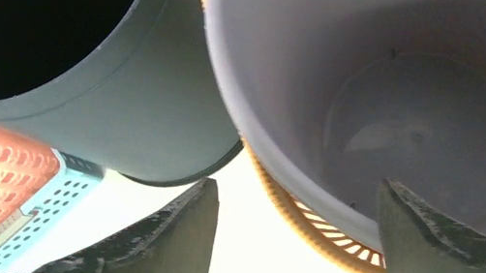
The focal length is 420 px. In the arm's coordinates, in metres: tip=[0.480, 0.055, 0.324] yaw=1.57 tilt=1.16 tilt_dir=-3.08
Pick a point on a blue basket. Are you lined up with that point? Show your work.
Blue basket: pixel (79, 175)
Going straight down, the gripper lands at: (298, 186)
Offset right in the picture: about -0.290 m
Offset up in the picture: about 0.058 m
Picture right, in the arm's axes = (cos(yaw), sin(yaw)) = (cos(1.57), sin(1.57)) = (0.001, 1.000)
Picture up, in the arm's axes = (-sin(yaw), cos(yaw)) = (-1.000, 0.001)
Move = offset right * picture right + offset up * picture up = -0.290 * (0.001, 1.000) + 0.058 * (-1.000, 0.001) = (-0.058, -0.290) m
Goal = tip + move = (0.480, 0.055) + (-0.058, -0.290) = (0.422, -0.235) m
Length of the move = sqrt((-0.058)^2 + (-0.290)^2) = 0.296 m
Lined up (within 0.02 m)? 0.296 >= 0.02, so no
